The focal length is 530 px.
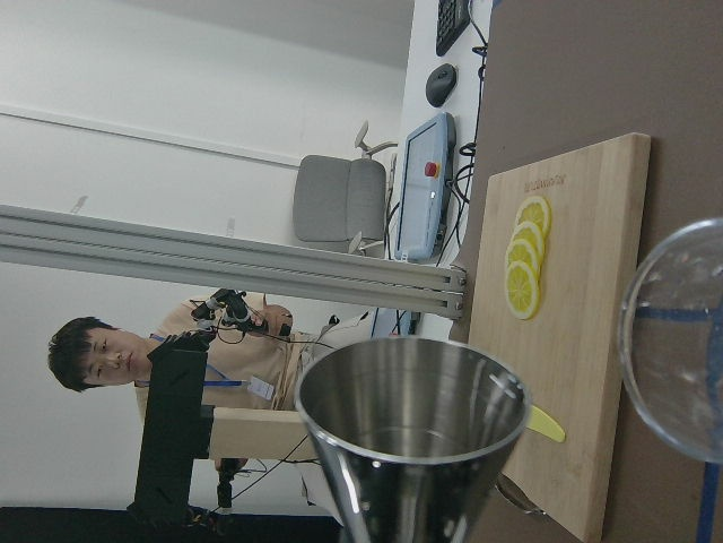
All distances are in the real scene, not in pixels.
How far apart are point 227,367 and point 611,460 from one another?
1.44 m

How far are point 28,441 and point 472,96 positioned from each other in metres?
2.32

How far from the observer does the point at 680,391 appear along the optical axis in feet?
0.50

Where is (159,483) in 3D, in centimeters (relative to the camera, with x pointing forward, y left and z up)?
(119.4, 46.0, -47.5)

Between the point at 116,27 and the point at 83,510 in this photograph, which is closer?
the point at 83,510

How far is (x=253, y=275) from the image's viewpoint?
0.63 m

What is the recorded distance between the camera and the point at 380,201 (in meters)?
2.47

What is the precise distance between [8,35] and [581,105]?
8.744 ft

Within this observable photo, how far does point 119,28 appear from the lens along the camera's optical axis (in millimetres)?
2417

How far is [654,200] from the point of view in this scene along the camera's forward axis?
0.41 metres

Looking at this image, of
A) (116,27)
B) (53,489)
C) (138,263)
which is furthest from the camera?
(116,27)

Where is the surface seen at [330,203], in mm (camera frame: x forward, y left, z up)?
(2482, 150, 337)

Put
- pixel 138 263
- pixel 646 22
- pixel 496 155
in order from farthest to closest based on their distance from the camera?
pixel 496 155
pixel 138 263
pixel 646 22

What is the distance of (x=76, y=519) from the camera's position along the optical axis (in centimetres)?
226.2

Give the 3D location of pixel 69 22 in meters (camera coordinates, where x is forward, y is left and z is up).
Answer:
(2.362, 1.323, 1.140)

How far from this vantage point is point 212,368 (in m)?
1.69

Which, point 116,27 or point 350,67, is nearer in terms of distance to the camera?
point 116,27

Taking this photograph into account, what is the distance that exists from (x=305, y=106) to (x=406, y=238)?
1686 mm

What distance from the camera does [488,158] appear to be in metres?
0.69

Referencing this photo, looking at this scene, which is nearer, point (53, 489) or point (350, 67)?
point (53, 489)

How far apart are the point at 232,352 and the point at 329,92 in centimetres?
154.7

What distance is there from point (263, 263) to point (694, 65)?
0.46 metres

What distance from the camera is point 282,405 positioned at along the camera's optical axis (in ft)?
5.59
